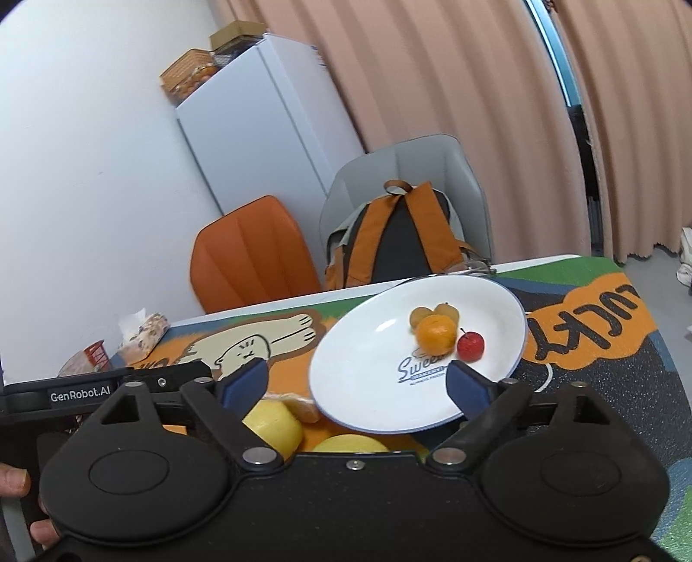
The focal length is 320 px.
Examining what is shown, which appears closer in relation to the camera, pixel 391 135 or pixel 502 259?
pixel 391 135

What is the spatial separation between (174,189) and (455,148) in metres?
1.032

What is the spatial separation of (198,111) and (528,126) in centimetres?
135.8

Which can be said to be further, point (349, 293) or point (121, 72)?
point (121, 72)

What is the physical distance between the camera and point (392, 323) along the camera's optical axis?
0.360 meters

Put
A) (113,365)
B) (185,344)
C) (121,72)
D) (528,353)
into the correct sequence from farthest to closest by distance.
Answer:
1. (121,72)
2. (113,365)
3. (185,344)
4. (528,353)

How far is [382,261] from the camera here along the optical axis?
27.57 inches

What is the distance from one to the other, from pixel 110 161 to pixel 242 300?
75.0 cm

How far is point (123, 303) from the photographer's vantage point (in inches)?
33.86

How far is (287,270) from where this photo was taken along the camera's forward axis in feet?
3.716

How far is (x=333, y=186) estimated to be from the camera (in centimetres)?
89.4

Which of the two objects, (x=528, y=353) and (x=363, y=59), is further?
(x=363, y=59)

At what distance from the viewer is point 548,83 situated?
96.8 centimetres

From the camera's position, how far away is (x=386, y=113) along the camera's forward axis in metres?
1.294

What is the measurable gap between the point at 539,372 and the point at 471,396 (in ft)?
0.571

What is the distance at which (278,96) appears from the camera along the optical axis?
949mm

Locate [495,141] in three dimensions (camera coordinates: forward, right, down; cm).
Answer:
(119.8, 60.1, -62.2)

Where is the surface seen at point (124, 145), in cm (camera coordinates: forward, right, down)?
(88.5, -85.7, -51.9)

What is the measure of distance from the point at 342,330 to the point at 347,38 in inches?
55.40

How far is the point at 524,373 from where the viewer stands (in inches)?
9.56

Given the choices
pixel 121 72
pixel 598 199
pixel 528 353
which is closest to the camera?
pixel 528 353

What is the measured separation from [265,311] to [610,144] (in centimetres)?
146.8

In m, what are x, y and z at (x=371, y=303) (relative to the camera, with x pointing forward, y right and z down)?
(0.374, 0.018, 0.021)
